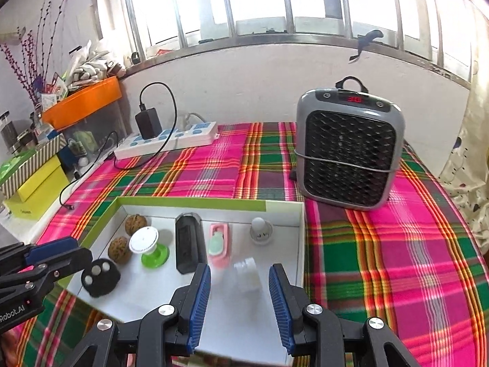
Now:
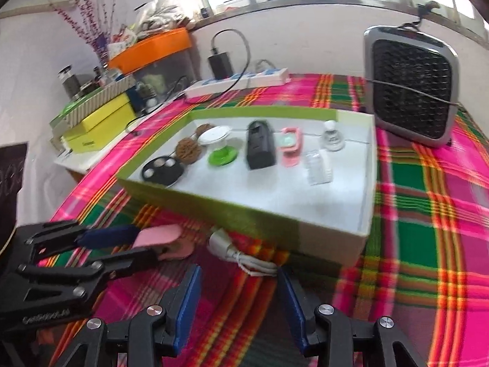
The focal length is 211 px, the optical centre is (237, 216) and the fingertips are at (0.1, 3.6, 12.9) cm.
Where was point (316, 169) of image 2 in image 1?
[244, 282]
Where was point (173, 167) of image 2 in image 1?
[110, 272]
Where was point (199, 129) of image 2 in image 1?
[129, 223]
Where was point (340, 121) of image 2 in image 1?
[269, 210]
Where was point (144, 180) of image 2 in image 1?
[85, 290]
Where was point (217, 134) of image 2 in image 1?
[147, 240]
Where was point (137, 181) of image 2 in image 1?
[78, 293]
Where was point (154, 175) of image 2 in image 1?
[94, 282]
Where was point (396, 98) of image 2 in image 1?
[330, 173]
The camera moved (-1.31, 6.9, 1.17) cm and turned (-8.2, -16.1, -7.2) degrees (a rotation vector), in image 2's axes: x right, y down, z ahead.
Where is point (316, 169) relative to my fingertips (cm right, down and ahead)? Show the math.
In image 1: (244, 282)
Lens distortion: small
Corrected for the turn = (244, 282) rotated by (8.2, 16.1, 7.2) degrees = (297, 256)
Disparity in y = 256 − 169 = 87 px
Pixels from centre = 256 − 216 = 40 px
Depth = (focal length × move down − pixels from centre × move ahead) ÷ disparity = (211 × 6.9 − 40 × 1.17) ÷ 87 = (1455.9 − 46.8) ÷ 87 = 1409.1 ÷ 87 = 16.2 cm
Right of the camera ≈ 6.5 cm
Down from the camera ≈ -3.9 cm
From the fingertips = (right, down, depth) − fingertips = (6.5, -3.9, 16.2) − (0.1, 3.6, 12.9) = (6.4, -7.5, 3.3) cm
Would the fingertips close on that exact spot? no
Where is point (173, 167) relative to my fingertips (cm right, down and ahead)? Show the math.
In image 1: (110, 272)
Lens distortion: too large to triangulate
Depth ≈ 21.6 cm
Right of the camera ≈ -6.9 cm
Down from the camera ≈ -5.3 cm
From the fingertips = (right, down, depth) − fingertips = (-6.9, -5.3, 21.6) − (0.1, 3.6, 12.9) = (-7.0, -8.9, 8.7) cm
Would the fingertips close on that exact spot? no
